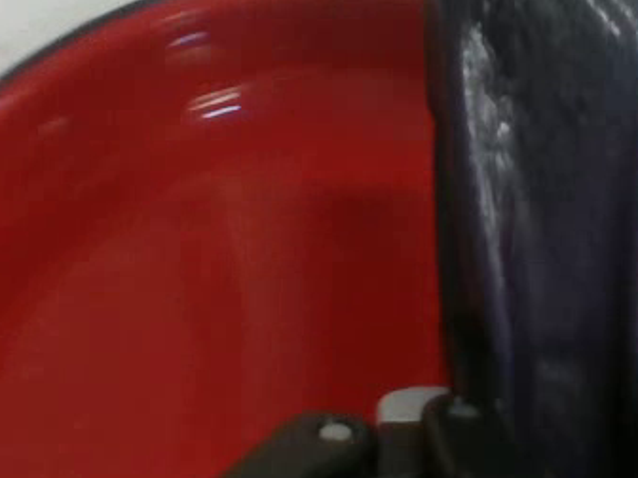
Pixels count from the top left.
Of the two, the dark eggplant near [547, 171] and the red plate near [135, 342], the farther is the red plate.
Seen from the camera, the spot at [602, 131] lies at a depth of 15.3 cm.
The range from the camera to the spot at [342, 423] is 14.1 cm.
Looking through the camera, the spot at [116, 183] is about 29.4 cm away.
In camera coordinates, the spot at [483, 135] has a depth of 15.3 cm.
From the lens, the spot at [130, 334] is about 29.1 cm away.
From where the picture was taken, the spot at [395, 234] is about 28.9 cm away.
